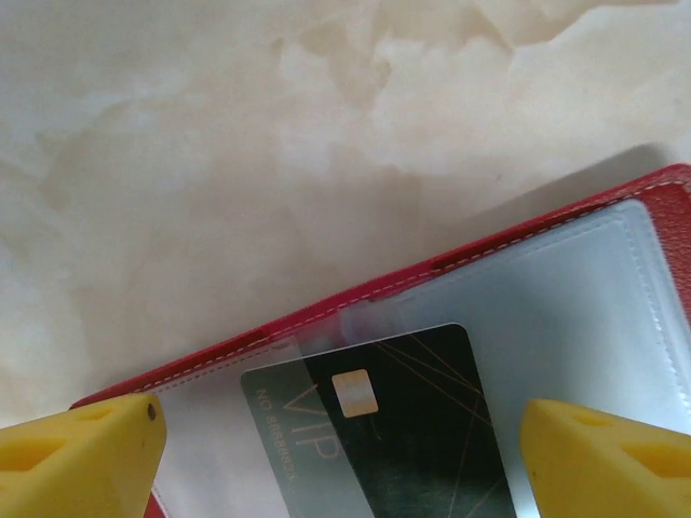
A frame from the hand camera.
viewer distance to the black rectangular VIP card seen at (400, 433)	10 cm
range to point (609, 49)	9 cm
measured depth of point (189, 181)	10 cm
